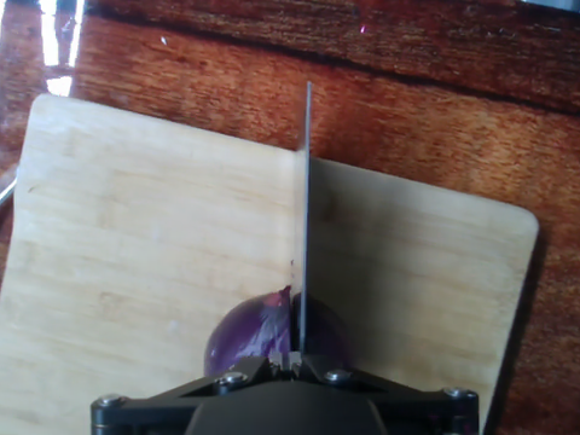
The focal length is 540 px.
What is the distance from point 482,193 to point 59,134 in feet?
0.920

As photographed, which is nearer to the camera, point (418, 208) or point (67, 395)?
point (418, 208)

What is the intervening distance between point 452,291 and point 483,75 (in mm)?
143

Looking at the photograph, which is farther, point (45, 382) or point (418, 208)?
point (45, 382)

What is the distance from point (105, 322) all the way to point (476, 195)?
256mm

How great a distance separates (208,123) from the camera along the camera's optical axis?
1.214ft

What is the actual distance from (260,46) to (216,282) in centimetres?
15.9

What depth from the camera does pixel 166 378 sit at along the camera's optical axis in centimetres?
36.6

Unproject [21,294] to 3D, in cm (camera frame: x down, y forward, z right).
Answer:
(5.1, 36.7, -17.9)

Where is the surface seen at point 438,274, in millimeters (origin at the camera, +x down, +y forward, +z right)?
(37, 350, 95)

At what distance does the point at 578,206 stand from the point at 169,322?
0.919 feet

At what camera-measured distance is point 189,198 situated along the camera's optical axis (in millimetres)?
356

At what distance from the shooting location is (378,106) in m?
0.363

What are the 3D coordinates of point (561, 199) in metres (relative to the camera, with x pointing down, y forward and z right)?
(-0.012, 0.360, 0.179)

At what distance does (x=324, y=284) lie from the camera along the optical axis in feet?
1.164

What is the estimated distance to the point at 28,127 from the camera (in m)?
0.359

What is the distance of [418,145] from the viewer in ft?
1.190

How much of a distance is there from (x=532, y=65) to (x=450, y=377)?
0.689ft

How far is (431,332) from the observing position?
1.158 feet

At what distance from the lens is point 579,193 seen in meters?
0.359

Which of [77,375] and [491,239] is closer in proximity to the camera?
[491,239]
